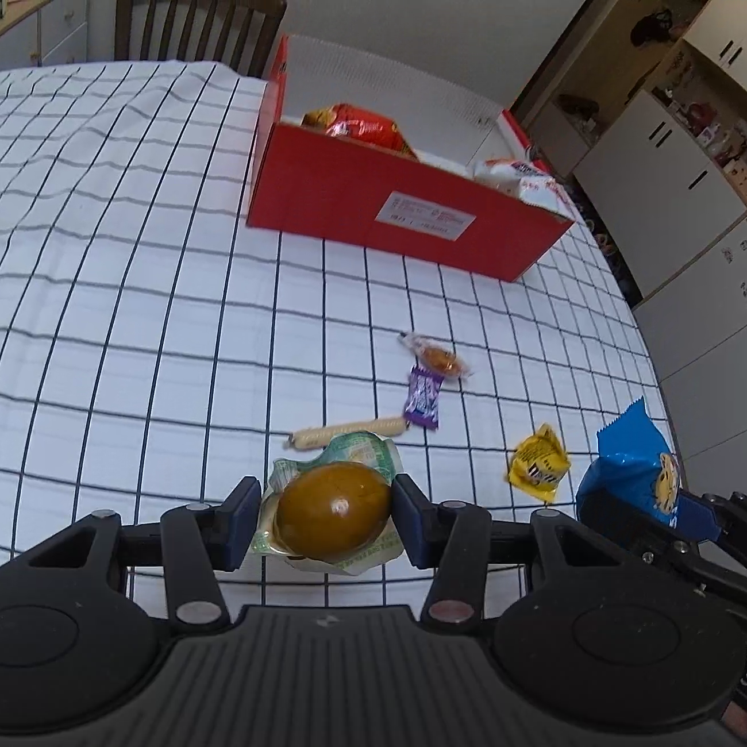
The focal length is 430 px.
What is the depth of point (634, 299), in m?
1.849
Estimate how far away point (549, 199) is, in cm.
31.3
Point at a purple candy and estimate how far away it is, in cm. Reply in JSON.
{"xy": [421, 411], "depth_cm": 30.2}
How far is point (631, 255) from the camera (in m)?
1.761
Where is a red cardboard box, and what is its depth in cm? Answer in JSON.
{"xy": [345, 190], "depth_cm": 30.1}
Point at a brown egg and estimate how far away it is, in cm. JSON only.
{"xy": [335, 507], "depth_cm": 12.5}
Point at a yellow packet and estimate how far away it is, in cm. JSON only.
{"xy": [539, 465], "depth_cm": 29.2}
